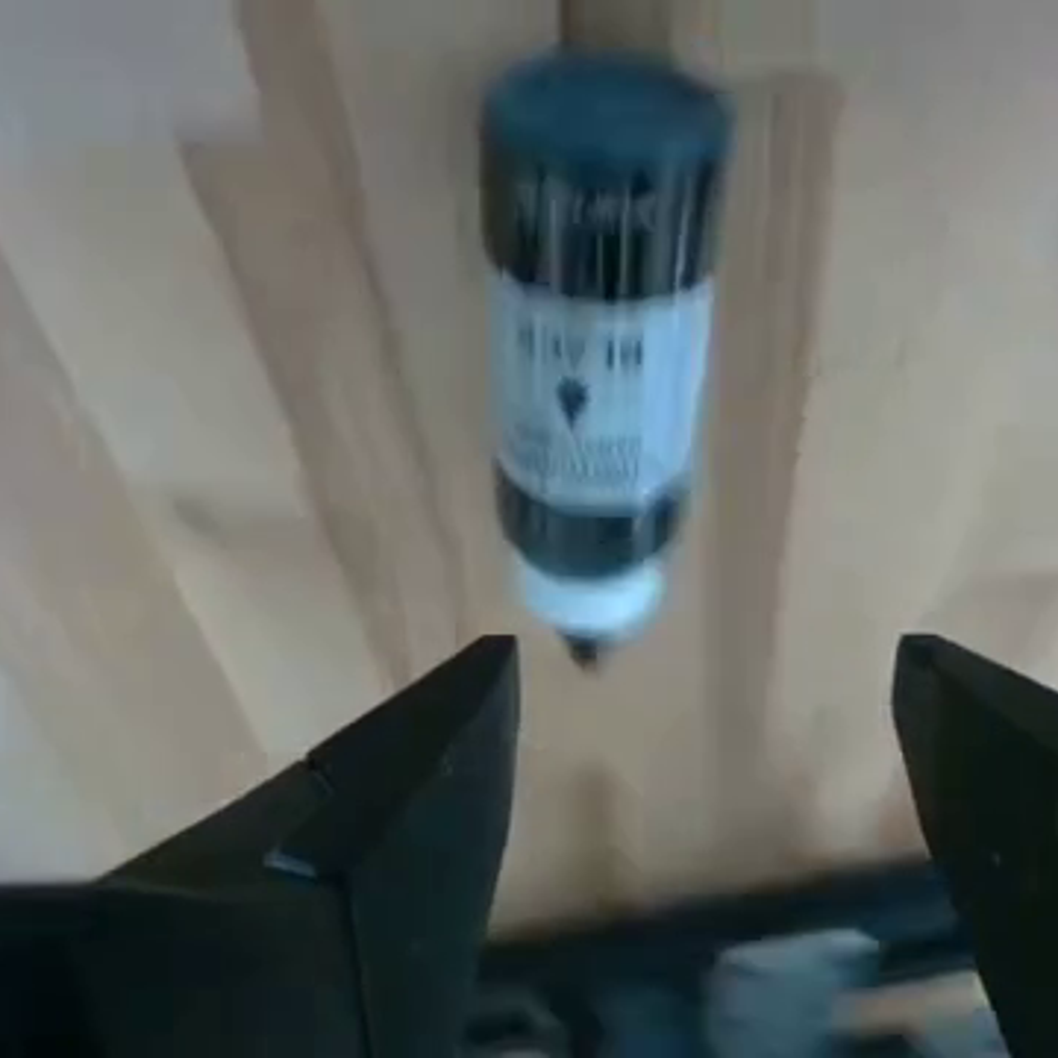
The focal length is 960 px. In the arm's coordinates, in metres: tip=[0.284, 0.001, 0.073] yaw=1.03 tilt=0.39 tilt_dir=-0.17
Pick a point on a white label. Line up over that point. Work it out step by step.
White label: pixel (598, 383)
Spot straight below the gripper: (660, 423)
Error right in the picture ≈ -0.010 m
Error up in the picture ≈ 0.008 m
Picture right, in the arm's axes = (cos(yaw), sin(yaw)) = (cos(1.03), sin(1.03)) = (0.515, 0.857)
Picture up, in the arm's axes = (-sin(yaw), cos(yaw)) = (-0.857, 0.515)
Move = error right · picture right + error up · picture up = -0.010 · (0.515, 0.857) + 0.008 · (-0.857, 0.515) = (-0.012, -0.004) m
Target = tip + move = (0.284, 0.001) + (-0.012, -0.004) = (0.272, -0.003) m
Length of the move = √((-0.012)² + (-0.004)²) = 0.013 m
Lined up to begin with (within 0.02 m)? 0.013 < 0.02, so yes
